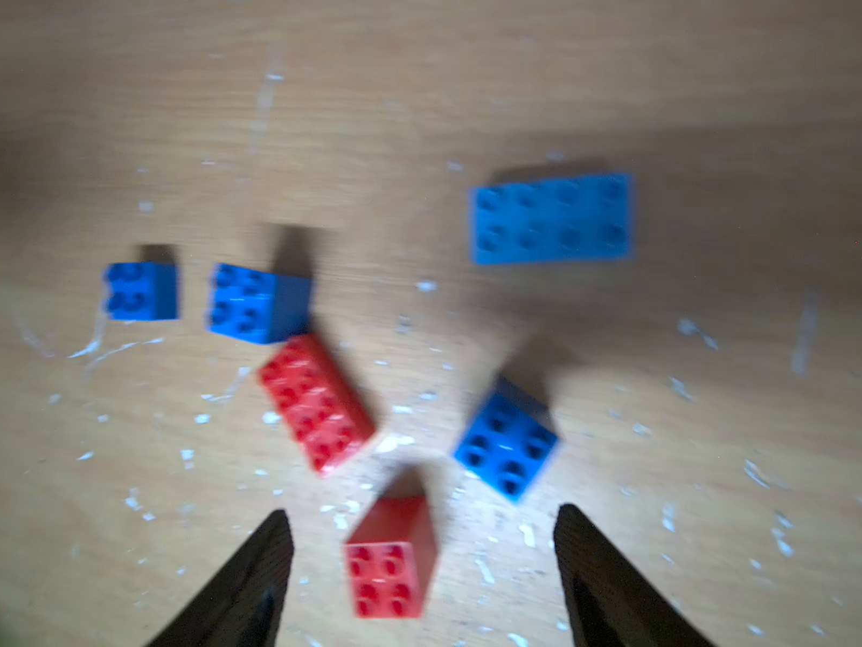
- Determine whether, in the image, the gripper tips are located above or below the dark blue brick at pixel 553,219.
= below
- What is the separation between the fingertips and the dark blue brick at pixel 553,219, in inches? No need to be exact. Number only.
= 5
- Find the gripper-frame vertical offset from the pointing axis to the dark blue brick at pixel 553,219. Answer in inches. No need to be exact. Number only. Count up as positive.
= 2
